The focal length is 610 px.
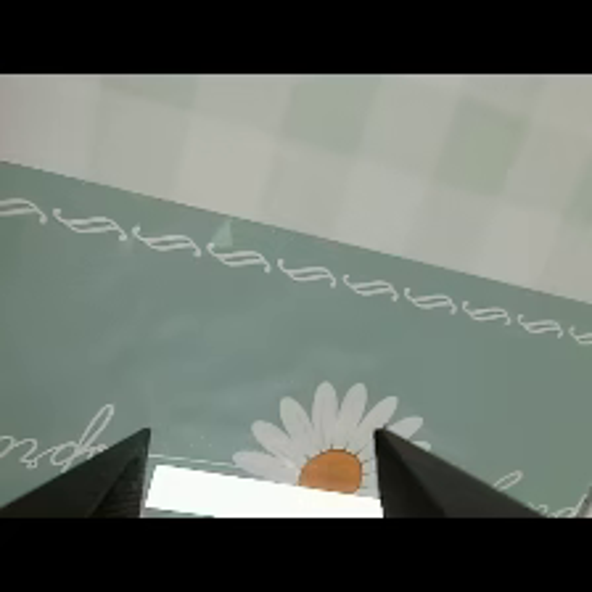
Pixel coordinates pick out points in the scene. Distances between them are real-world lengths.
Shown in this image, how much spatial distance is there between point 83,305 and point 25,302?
2.6cm

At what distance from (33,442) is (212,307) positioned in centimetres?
11.6

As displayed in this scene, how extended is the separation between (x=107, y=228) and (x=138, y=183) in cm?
2.5

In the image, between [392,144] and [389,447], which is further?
[392,144]

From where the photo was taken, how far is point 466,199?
30.6cm

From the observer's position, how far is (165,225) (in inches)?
11.15

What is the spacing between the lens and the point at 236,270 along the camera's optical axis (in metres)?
0.30

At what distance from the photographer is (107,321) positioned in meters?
0.30

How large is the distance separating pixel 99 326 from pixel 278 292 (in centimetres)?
9.1

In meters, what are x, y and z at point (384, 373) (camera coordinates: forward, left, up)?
(0.339, -0.071, -0.025)

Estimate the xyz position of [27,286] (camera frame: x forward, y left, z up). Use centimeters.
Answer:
(28.2, 10.7, 2.0)

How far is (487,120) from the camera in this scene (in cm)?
29.2

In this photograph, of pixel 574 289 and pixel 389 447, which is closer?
pixel 389 447

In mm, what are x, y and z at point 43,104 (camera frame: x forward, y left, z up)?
(253, 89, 94)

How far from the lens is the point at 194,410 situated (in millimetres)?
324

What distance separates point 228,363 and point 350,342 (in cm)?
6.7

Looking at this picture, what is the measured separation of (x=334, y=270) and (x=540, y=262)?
116 millimetres

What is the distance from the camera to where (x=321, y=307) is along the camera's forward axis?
1.034 ft

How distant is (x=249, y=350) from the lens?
1.039 ft

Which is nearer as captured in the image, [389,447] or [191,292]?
[389,447]

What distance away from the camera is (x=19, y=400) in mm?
302
